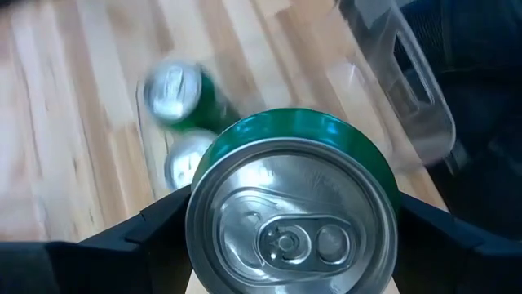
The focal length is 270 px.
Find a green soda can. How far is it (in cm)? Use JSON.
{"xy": [188, 103], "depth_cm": 22.2}
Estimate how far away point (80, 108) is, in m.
0.389
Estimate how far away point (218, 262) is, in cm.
7.8
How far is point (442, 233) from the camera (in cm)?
6.6
